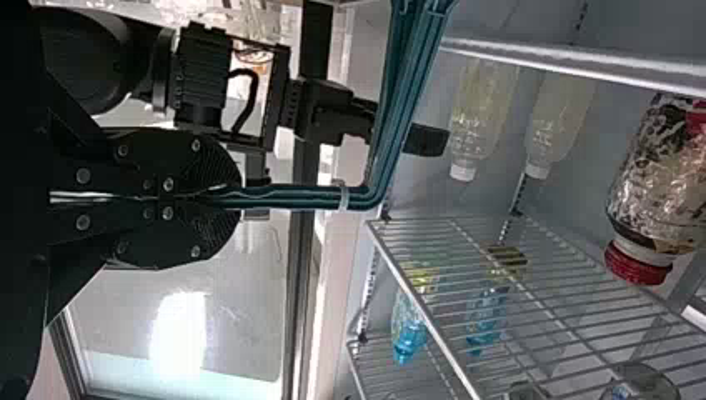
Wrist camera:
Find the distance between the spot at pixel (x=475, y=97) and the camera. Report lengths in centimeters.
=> It's about 41.2 cm away.
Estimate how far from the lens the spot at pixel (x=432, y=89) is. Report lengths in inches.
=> About 21.8 in from the camera.
